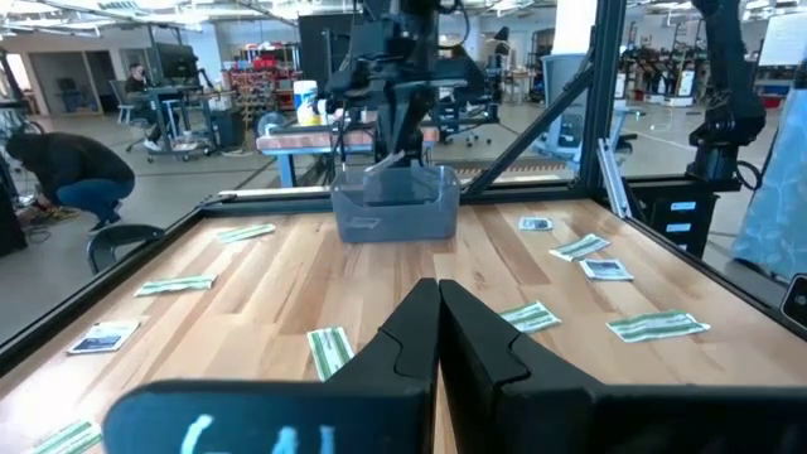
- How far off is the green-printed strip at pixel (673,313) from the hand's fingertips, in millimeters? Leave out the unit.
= 413
